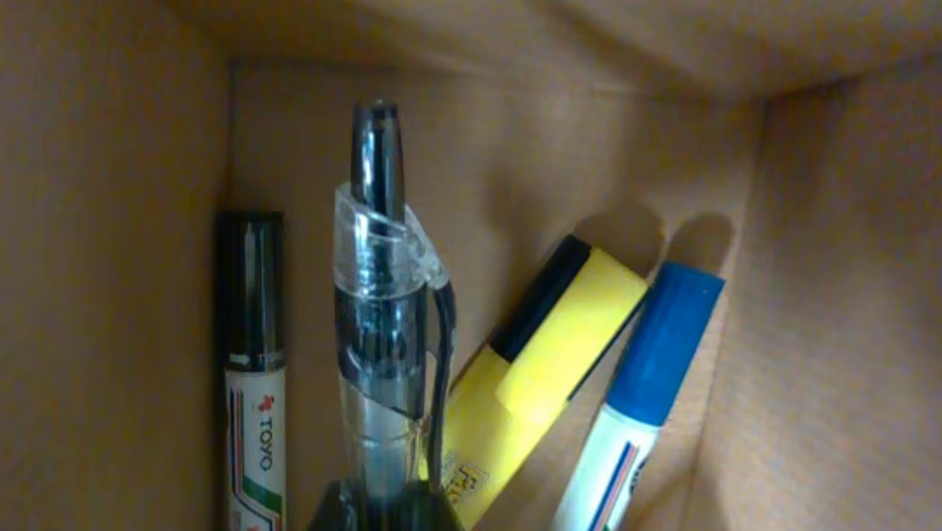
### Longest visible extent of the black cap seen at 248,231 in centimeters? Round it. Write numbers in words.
four centimetres

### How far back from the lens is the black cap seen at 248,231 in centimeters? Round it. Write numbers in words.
thirteen centimetres

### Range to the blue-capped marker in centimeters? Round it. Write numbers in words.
thirteen centimetres

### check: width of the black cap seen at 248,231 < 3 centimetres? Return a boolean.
true

